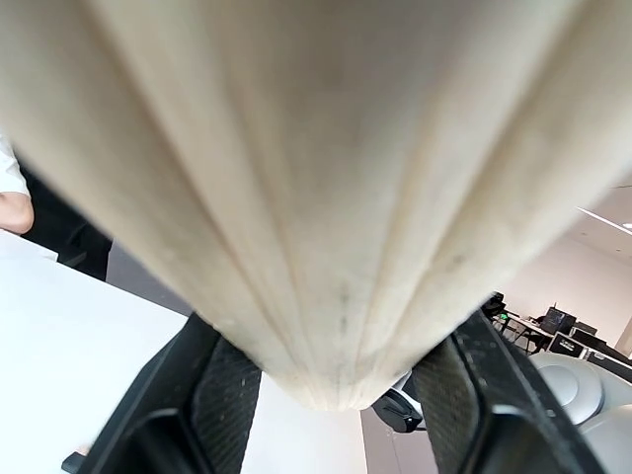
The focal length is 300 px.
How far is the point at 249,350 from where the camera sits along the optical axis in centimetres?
6.8

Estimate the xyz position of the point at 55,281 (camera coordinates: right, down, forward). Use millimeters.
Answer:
(-524, 49, 581)

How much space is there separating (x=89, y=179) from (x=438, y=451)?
3.39 inches

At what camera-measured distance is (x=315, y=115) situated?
40 mm

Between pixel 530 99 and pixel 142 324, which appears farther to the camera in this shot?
pixel 142 324

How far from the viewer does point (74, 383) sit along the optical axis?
1.300 ft

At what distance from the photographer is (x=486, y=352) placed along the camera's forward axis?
0.06 m

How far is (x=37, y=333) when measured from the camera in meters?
0.44

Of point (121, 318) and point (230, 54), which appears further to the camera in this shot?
point (121, 318)

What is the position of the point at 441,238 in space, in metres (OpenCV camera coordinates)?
(0.019, -0.003, 0.049)

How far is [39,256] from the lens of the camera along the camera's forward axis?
0.64 metres

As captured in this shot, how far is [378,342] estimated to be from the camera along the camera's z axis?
6.3cm

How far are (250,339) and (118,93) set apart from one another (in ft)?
0.16

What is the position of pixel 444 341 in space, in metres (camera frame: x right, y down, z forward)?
(0.025, 0.018, 0.063)

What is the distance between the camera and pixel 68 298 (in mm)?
548

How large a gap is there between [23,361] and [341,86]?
1.829 feet

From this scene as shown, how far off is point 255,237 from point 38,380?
50.8 centimetres

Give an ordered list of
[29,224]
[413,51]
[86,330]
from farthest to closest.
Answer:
[29,224], [86,330], [413,51]

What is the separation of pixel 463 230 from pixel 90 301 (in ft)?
2.32

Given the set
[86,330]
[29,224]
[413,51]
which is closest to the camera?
[413,51]

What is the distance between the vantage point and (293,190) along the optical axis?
0.04m
